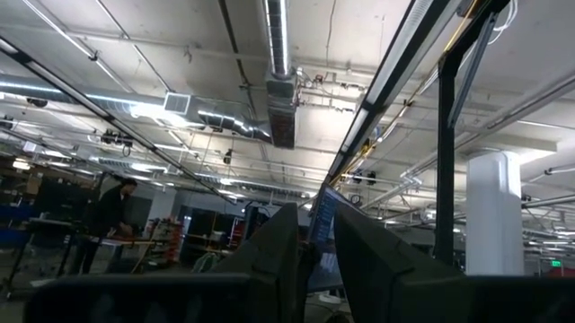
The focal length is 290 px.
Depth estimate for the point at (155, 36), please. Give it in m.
The point at (155, 36) lies at roughly 2.8 m from the camera.
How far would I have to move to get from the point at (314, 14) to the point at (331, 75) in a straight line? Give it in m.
The real-world distance between the point at (314, 14) and the point at (331, 75) is approximately 0.7 m.
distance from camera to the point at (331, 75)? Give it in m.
The point at (331, 75) has a depth from the camera of 2.9 m.
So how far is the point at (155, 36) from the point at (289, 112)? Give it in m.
Measured in 3D, the distance from the point at (155, 36) to the point at (289, 112) is 1.5 m.
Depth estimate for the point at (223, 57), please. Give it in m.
Along the camera's viewing axis, the point at (223, 57) is 3.0 m out.
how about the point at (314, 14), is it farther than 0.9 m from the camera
Yes
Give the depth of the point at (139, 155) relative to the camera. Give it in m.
From where the picture was taken, the point at (139, 155) is about 5.5 m away.
